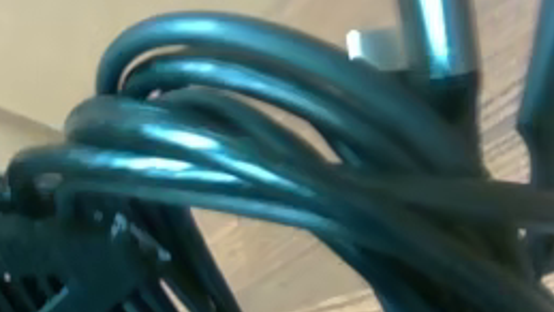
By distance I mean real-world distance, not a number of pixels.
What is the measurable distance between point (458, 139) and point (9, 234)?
77 millimetres

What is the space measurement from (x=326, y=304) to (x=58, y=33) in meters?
0.523

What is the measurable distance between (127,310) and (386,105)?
0.232 ft

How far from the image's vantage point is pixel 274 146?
0.095 metres

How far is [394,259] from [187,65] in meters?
0.041

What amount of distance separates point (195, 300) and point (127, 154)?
4.3cm

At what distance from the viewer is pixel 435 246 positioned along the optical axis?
3.56 inches

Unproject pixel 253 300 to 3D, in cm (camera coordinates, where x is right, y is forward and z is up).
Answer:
(-2.2, 63.0, -13.2)

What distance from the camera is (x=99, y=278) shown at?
12.8 centimetres

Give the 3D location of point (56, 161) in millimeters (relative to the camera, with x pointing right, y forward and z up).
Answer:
(-38, 117, -1)

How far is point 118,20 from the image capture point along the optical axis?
841mm

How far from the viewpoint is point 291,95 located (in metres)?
0.097

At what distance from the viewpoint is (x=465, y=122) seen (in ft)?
0.334

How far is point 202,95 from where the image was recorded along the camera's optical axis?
10.3 centimetres

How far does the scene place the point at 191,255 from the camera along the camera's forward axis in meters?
0.134

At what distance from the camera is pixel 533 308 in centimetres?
9.4

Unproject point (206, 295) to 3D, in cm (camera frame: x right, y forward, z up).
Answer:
(-1.4, 13.8, -2.8)
